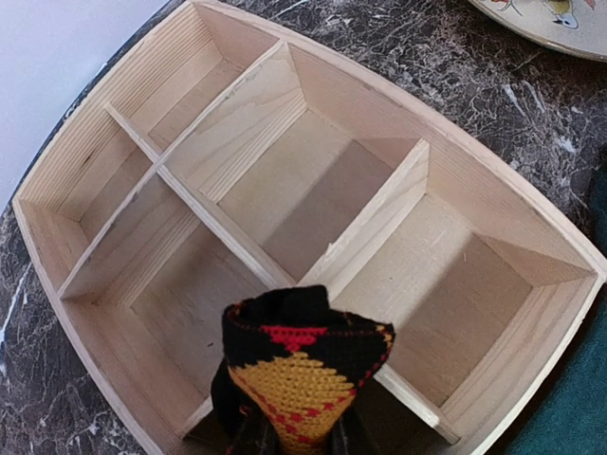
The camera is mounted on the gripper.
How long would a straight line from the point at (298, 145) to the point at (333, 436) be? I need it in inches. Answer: It's about 5.3 inches.
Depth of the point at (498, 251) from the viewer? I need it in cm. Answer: The camera is 12.9 centimetres from the point at (498, 251).
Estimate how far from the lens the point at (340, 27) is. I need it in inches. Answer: Its depth is about 7.2 inches.
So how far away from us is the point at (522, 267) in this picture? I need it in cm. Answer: Somewhere near 12.0 centimetres.
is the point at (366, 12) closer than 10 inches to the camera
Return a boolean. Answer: true
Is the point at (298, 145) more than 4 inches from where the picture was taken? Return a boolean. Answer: true
